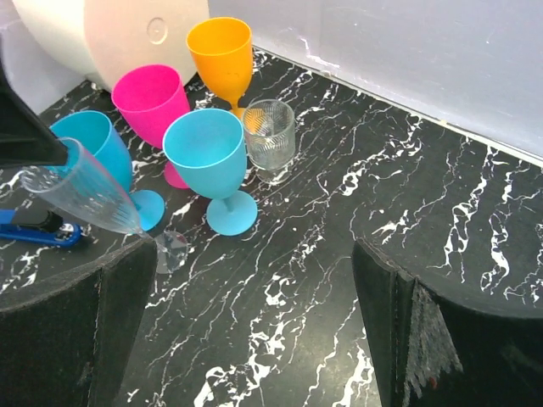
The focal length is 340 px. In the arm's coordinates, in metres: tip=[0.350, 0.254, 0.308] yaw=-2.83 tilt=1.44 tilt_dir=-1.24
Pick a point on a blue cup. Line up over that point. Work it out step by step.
Blue cup: pixel (204, 143)
Spot straight below the gripper: (287, 349)
Offset right in the image ~ -0.084 m
Offset up in the image ~ 0.212 m
Image right, in the arm's axes = (cos(yaw), sin(yaw)) = (cos(-2.83), sin(-2.83)) = (-0.952, -0.307)
Image up, in the arm's axes = (-sin(yaw), cos(yaw)) = (0.307, -0.952)
Move = offset right * image right + offset up * image up = -0.084 * (-0.952, -0.307) + 0.212 * (0.307, -0.952) = (0.145, -0.176) m
Goal = tip + move = (0.350, 0.254) + (0.145, -0.176) = (0.495, 0.078) m
Length of the move = sqrt(0.145**2 + (-0.176)**2) = 0.228 m
Lined up to begin with (within 0.02 m)? 0.228 >= 0.02, so no
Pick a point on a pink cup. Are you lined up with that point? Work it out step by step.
Pink cup: pixel (149, 97)
Spot straight below the gripper: (287, 349)
Offset right in the image ~ -0.164 m
Offset up in the image ~ 0.292 m
Image right, in the arm's axes = (cos(yaw), sin(yaw)) = (cos(-2.83), sin(-2.83)) = (-0.952, -0.307)
Image up, in the arm's axes = (-sin(yaw), cos(yaw)) = (0.307, -0.952)
Move = offset right * image right + offset up * image up = -0.164 * (-0.952, -0.307) + 0.292 * (0.307, -0.952) = (0.246, -0.228) m
Goal = tip + move = (0.350, 0.254) + (0.246, -0.228) = (0.596, 0.026) m
Length of the move = sqrt(0.246**2 + (-0.228)**2) = 0.335 m
Lined up (within 0.02 m)? 0.335 >= 0.02, so no
